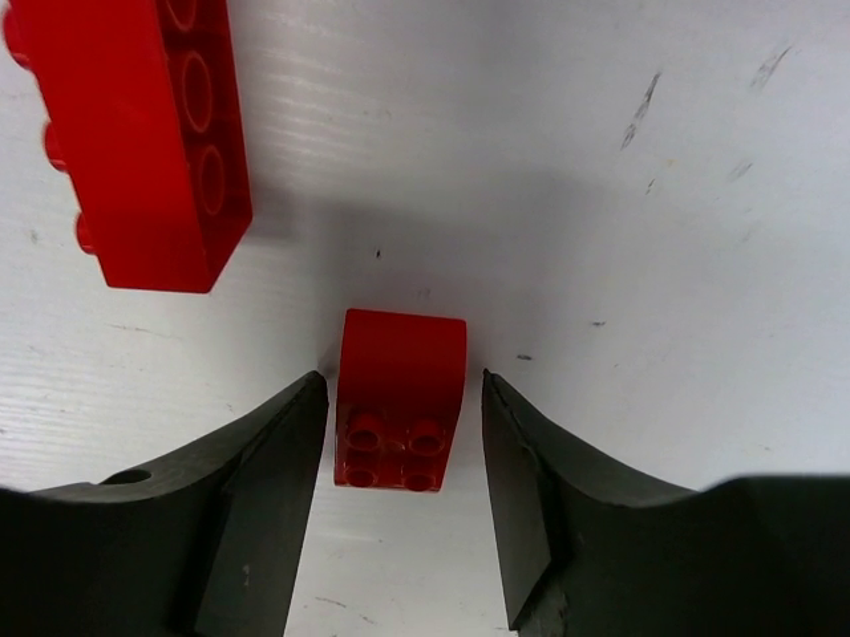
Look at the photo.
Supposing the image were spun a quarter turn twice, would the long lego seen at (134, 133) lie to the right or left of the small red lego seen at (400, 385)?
right
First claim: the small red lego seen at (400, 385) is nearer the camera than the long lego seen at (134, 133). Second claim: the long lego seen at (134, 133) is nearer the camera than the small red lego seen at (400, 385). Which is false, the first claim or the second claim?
the first claim
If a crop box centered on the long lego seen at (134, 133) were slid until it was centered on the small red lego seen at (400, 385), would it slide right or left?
right
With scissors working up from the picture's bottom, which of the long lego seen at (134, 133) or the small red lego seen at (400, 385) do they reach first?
the small red lego
